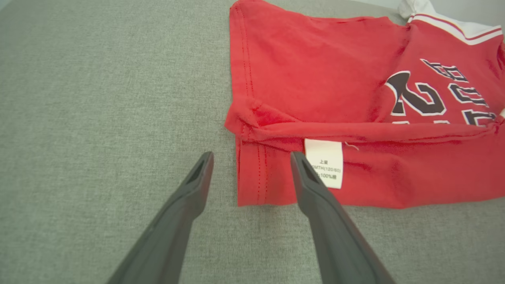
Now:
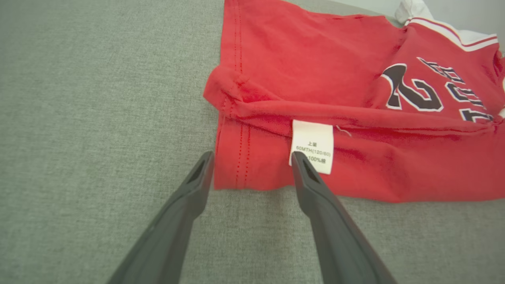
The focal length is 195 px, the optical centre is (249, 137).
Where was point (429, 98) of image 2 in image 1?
[432, 101]
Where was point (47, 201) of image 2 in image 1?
[91, 226]
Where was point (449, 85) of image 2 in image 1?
[451, 86]
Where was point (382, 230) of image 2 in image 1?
[389, 232]
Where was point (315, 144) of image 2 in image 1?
[326, 162]
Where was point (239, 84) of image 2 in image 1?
[254, 110]
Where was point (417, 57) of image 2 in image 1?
[421, 59]
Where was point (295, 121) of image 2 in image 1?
[306, 140]
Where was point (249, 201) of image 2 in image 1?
[268, 214]
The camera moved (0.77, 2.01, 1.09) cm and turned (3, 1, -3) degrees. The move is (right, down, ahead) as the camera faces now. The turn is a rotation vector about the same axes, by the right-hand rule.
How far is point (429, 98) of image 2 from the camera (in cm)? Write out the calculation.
In image 1: (432, 101)
Lens distortion: too large to triangulate
Depth by eye: about 16.9 cm
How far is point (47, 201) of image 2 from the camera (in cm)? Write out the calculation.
In image 1: (91, 226)
Lens distortion: too large to triangulate
Depth by eye: about 10.0 cm
